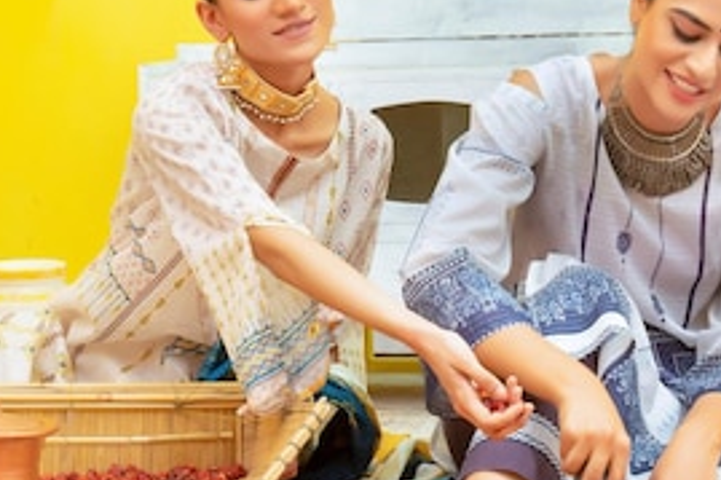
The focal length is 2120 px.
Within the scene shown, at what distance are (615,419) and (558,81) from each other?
22.9 inches

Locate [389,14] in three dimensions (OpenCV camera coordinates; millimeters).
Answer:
(58, -443, 4189)

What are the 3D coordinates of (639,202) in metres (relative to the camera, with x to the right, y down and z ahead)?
(0.36, -0.05, 2.75)

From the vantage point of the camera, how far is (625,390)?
8.39 ft

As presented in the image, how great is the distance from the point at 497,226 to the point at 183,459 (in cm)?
50

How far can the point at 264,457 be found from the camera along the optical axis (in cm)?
262

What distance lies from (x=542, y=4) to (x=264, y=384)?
1767 mm

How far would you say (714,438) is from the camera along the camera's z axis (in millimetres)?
2489

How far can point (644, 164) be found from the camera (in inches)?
107

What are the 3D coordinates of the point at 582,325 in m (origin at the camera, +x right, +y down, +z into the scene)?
(0.27, 0.10, 2.56)

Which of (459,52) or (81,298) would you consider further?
(459,52)

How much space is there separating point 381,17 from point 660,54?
170cm

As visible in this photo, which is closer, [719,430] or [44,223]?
[719,430]

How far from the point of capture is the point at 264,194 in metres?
2.64

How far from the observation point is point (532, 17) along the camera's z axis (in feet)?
13.7

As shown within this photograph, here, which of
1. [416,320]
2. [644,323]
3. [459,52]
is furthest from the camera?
[459,52]

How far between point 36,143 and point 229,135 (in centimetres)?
201

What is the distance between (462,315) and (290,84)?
424mm

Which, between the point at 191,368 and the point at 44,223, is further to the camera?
the point at 44,223

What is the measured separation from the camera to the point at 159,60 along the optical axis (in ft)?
15.0

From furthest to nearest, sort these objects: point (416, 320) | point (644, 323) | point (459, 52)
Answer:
point (459, 52), point (644, 323), point (416, 320)

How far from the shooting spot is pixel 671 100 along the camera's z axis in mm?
2564

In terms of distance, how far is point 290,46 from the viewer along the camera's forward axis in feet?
8.90
